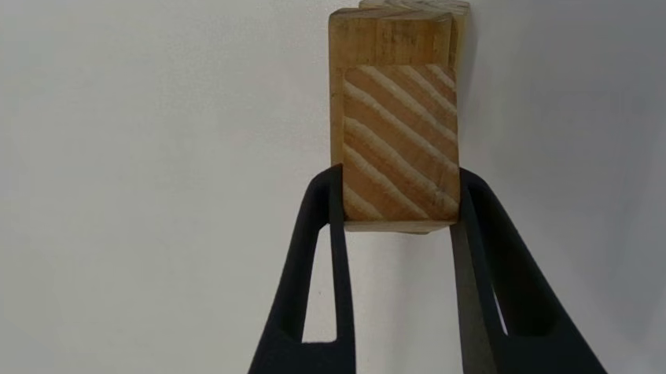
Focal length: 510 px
distance from the triangular building block @ [400, 144] to the point at [294, 368]?
Options: 8.3 cm | 5.2 cm
5.2 cm
For the triangular building block @ [400, 144] and the point at [298, 54], whose distance to the camera is larger?
Options: the point at [298, 54] | the triangular building block @ [400, 144]
the point at [298, 54]
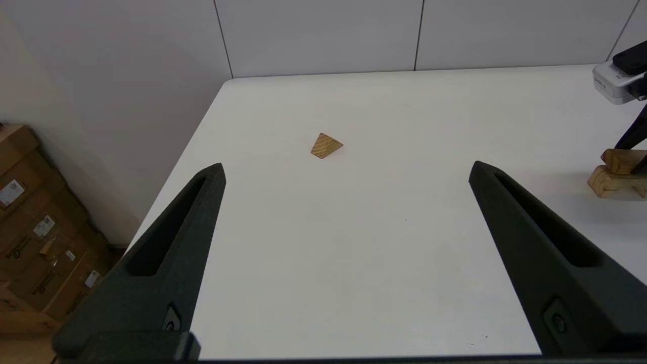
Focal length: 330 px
distance from the arched block @ [613, 183] to the rectangular block @ [624, 161]?
Options: 1.6 cm | 7.7 cm | 2.7 cm | 4.6 cm
2.7 cm
For the point at [373, 139] and the arched block @ [613, 183], whose distance to the camera is larger?
Options: the point at [373, 139] | the arched block @ [613, 183]
the point at [373, 139]
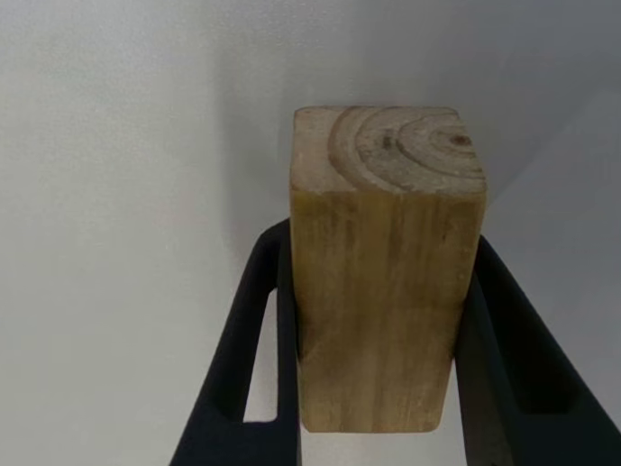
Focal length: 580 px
distance from the point at [565, 187] to the wooden block @ [386, 265]?
Options: 5.0 cm | 2.1 cm | 7.7 cm | 3.3 cm
5.0 cm
For the point at [565, 187] and the wooden block @ [386, 265], whose distance to the camera is larger?
Options: the point at [565, 187] | the wooden block @ [386, 265]
the point at [565, 187]
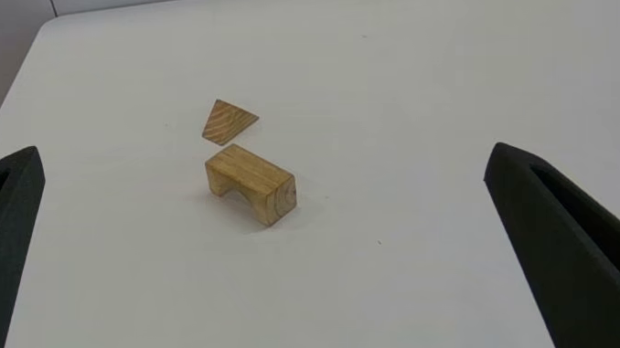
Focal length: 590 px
distance from the arched block @ [251, 183] to the small triangular block @ [229, 123]?
Options: 11.6 cm | 7.4 cm
11.6 cm
For the small triangular block @ [229, 123] and the arched block @ [251, 183], whose distance to the camera is larger?
Options: the small triangular block | the arched block
the small triangular block
